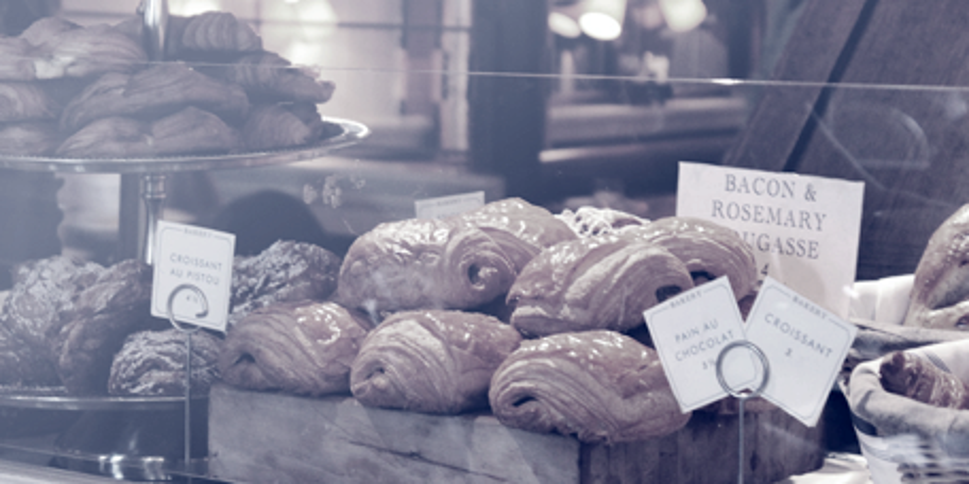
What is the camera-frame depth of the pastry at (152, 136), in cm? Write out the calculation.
Opposite edges: (57, 149), (240, 139)
Real size across the line of sight ≈ 25.9 cm
Apparent size = √((240 − 57)² + (149 − 139)²) = 183 px
Focal length ≈ 980 px
Distance from the camera = focal length × real size / apparent size = 980 × 25.9 / 183 = 138.7 cm
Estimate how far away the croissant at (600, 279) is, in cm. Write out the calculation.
Opposite edges: (507, 293), (693, 283)
Real size across the line of sight ≈ 19.0 cm
Apparent size = √((693 − 507)² + (293 − 283)²) = 186 px
Distance from the camera = focal length × real size / apparent size = 980 × 19.0 / 186 = 100.1 cm
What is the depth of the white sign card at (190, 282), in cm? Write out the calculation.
Opposite edges: (197, 226), (187, 324)
Real size across the line of sight ≈ 13.2 cm
Apparent size = √((197 − 187)² + (324 − 226)²) = 99 px
Distance from the camera = focal length × real size / apparent size = 980 × 13.2 / 99 = 130.7 cm
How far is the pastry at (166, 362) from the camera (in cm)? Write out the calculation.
Opposite edges: (110, 367), (217, 369)
Real size across the line of sight ≈ 14.6 cm
Apparent size = √((217 − 110)² + (369 − 367)²) = 107 px
Distance from the camera = focal length × real size / apparent size = 980 × 14.6 / 107 = 133.7 cm
